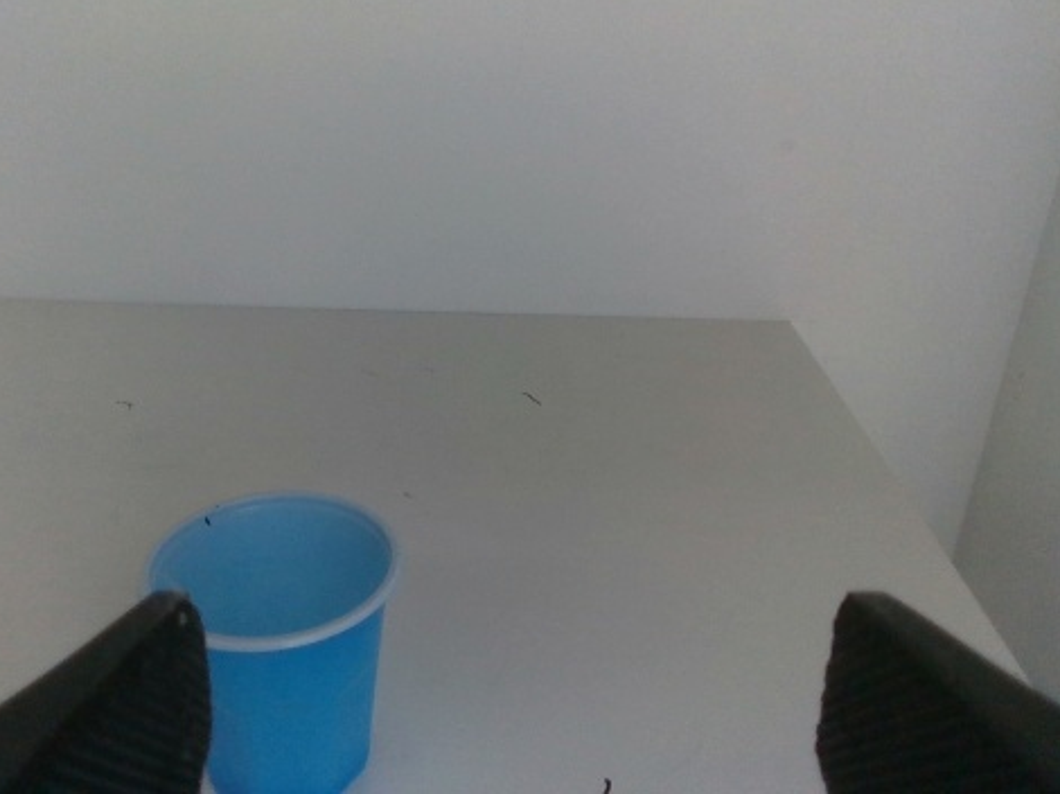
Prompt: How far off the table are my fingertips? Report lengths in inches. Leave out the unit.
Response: 6

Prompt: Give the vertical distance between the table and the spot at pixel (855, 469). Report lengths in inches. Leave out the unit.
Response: 0

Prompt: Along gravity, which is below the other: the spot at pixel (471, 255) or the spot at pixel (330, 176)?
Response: spot at pixel (471, 255)

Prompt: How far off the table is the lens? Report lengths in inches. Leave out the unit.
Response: 10

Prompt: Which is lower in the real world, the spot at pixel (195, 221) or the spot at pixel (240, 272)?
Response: spot at pixel (240, 272)

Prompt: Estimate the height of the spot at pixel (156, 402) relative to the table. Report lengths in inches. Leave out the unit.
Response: 0

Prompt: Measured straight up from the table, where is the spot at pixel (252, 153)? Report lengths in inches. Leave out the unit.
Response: 4

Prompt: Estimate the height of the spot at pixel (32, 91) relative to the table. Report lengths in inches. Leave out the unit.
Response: 5

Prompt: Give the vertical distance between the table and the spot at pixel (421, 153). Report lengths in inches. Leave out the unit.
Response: 4

